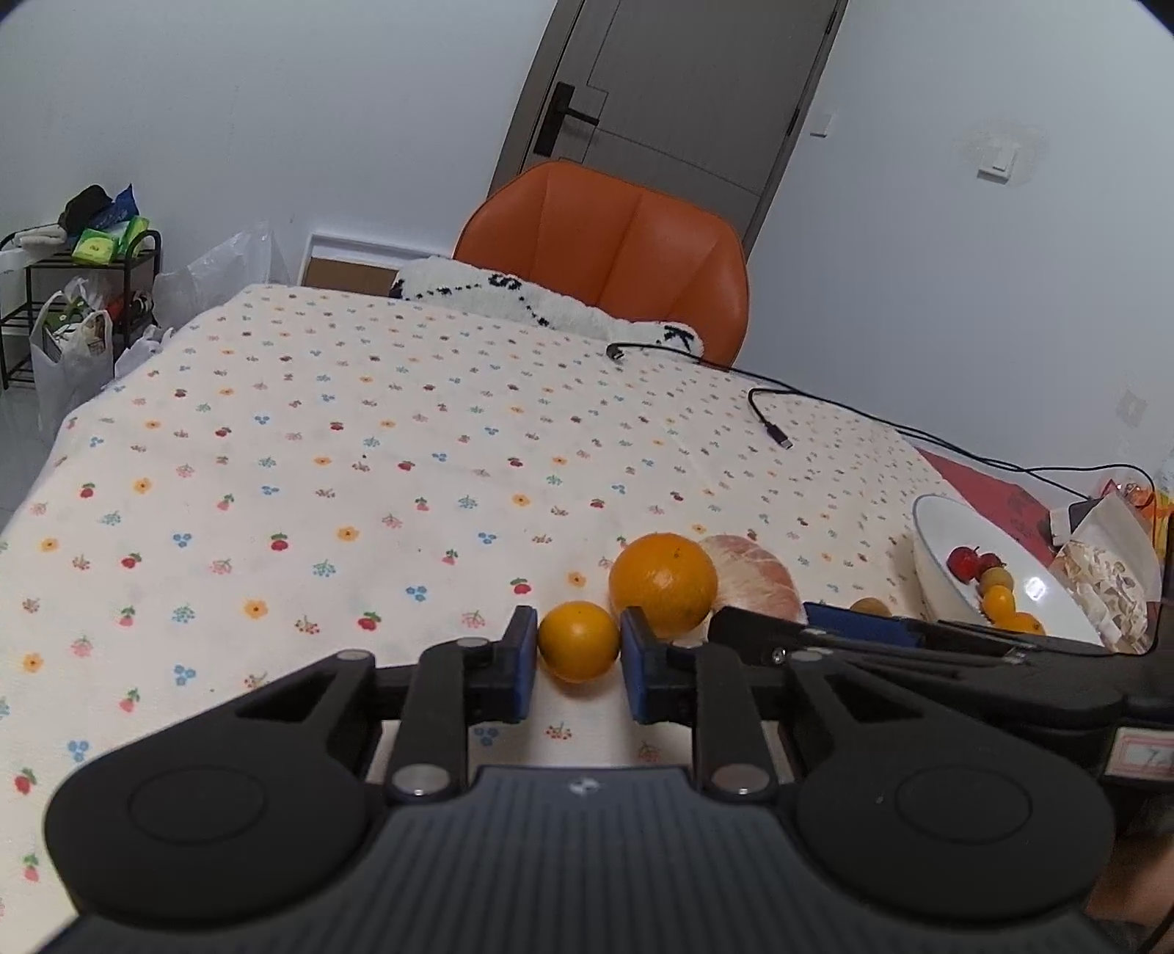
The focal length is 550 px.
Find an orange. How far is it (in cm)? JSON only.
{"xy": [577, 634], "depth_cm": 14.9}
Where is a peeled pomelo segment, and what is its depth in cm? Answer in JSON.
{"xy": [752, 577], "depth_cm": 19.8}
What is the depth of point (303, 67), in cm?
101.3
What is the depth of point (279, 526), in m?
0.176
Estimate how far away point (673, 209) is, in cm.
83.4
